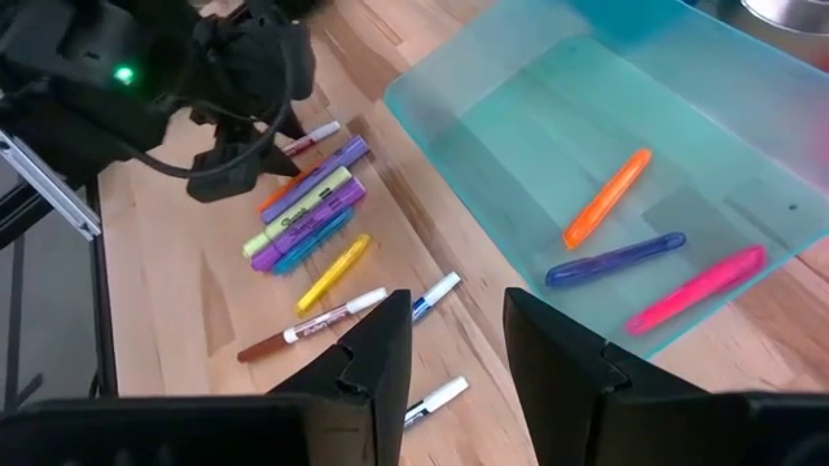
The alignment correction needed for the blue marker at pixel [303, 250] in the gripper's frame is 4.5 inches to the left and 3.4 inches down.
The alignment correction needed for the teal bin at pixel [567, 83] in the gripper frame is 4.3 inches to the right and 2.0 inches up.
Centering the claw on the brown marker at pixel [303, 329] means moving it 4.1 inches to the left and 5.1 inches down.
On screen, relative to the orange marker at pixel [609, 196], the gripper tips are lower.
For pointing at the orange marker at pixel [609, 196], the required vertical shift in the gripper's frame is down.
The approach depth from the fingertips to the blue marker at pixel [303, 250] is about 9.5 inches.
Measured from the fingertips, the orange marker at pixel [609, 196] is 8.5 inches away.
